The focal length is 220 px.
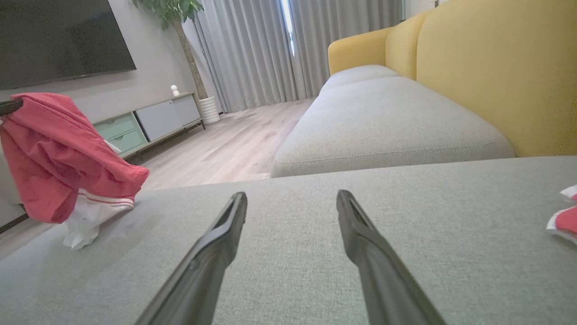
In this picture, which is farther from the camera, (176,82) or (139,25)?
(176,82)

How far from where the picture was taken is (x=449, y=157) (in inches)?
17.81

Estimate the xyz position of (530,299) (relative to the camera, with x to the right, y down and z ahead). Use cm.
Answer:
(16.4, 8.1, 14.0)

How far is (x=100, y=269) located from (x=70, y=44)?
8.424ft

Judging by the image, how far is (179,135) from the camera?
307.0 centimetres

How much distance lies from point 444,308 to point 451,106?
25.52 inches

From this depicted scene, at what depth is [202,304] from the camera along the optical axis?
0.06 meters

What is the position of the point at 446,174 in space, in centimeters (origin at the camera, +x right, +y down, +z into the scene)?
(21.7, -0.9, 30.2)

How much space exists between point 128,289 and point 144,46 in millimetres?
3292

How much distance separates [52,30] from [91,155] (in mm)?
2440

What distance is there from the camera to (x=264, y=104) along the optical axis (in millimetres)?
3774

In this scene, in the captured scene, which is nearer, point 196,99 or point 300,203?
point 300,203

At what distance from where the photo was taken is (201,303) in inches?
2.42

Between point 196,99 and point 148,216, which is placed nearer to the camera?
point 148,216

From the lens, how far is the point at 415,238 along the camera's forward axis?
20.5cm

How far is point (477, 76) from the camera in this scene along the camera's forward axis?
1.997ft

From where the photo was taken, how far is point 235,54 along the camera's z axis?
137.39 inches

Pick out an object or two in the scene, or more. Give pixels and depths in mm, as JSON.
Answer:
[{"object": "garment", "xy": [54, 153], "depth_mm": 270}, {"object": "low cabinet", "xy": [148, 122], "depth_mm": 2196}]
